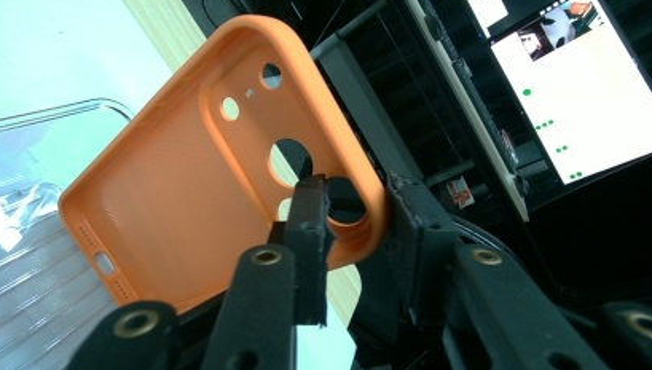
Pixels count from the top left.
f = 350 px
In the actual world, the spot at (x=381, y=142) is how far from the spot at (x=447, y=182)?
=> 0.37 metres
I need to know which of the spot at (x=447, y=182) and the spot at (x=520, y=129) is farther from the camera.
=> the spot at (x=447, y=182)
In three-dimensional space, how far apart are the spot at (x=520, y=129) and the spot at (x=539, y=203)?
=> 0.41 metres
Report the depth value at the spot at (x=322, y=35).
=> 1.68 metres
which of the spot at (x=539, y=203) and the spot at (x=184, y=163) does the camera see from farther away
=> the spot at (x=539, y=203)
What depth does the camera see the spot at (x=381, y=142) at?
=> 1.58 metres
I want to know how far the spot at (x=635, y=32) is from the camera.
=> 1.44 metres
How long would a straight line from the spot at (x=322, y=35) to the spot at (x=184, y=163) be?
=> 1.71 metres
